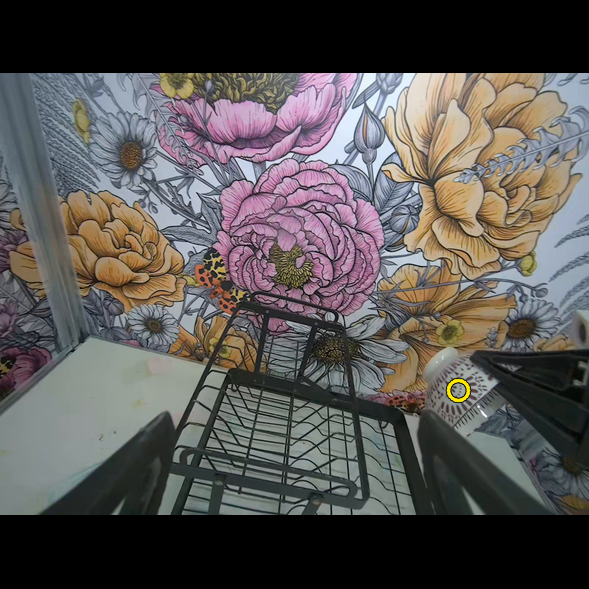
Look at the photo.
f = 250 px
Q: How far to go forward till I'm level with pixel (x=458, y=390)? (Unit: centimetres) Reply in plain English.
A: Something like 9.9 centimeters.
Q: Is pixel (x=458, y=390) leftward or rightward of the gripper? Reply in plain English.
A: I'm going with right.
